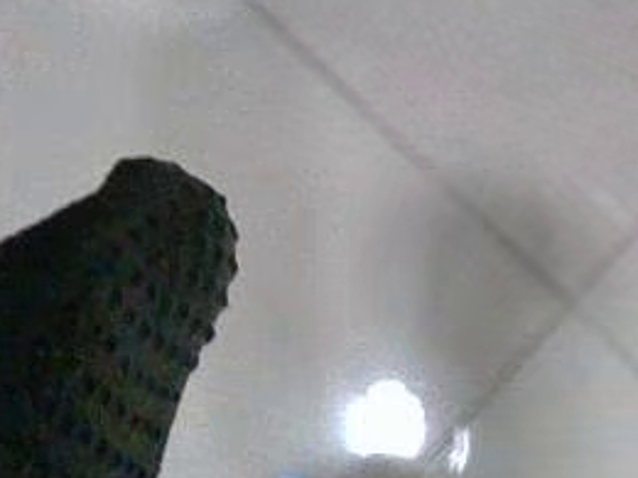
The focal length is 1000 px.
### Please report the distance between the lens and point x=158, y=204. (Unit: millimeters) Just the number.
95

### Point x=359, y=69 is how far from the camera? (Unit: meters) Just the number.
0.666

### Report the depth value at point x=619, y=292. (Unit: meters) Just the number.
0.623

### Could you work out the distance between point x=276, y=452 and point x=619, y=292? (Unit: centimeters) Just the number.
23.7

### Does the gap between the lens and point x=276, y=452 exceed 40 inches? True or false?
false

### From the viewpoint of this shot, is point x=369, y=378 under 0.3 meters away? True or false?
false

